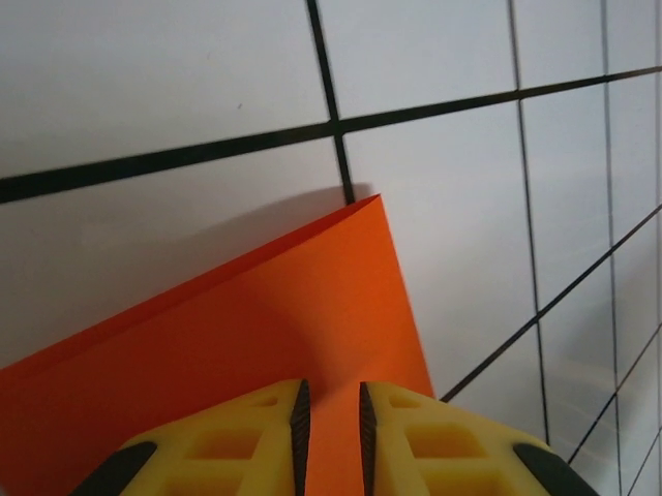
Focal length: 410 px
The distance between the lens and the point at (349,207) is 0.110m.
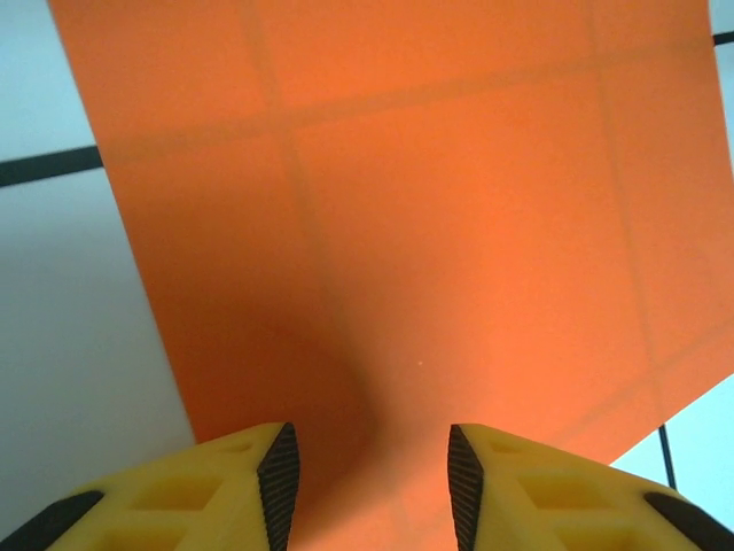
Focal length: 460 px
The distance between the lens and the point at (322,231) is 0.097m.
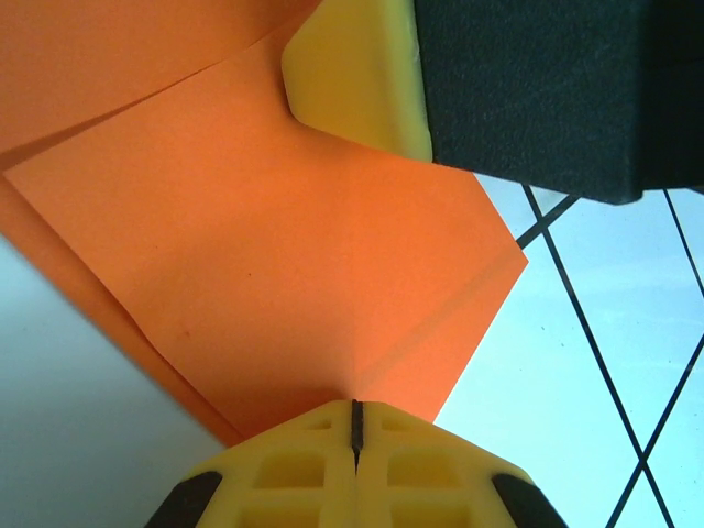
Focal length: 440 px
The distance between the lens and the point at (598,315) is 0.159m.
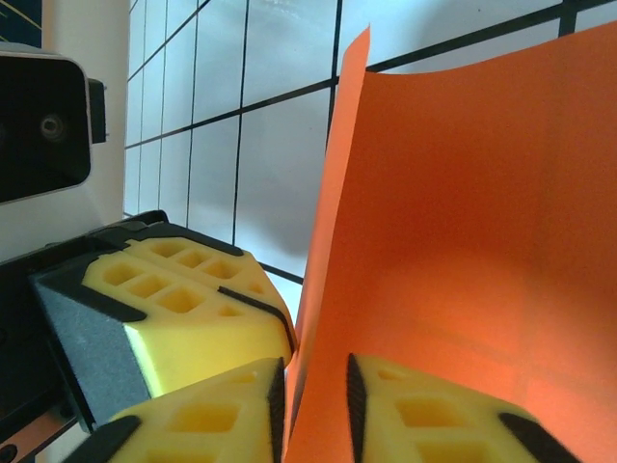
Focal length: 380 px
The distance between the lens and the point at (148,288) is 0.110m.
